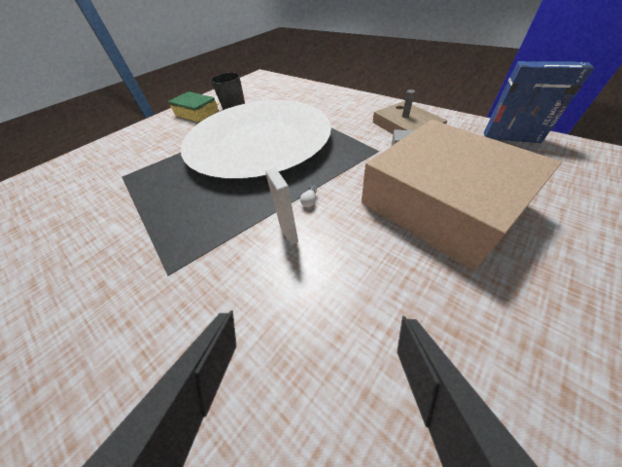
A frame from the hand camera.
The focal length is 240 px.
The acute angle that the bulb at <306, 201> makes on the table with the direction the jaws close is 72°.
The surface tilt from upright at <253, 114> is 69°.
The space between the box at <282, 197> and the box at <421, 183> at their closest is 10.4 centimeters.
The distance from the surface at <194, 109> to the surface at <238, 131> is 12.0 centimeters.
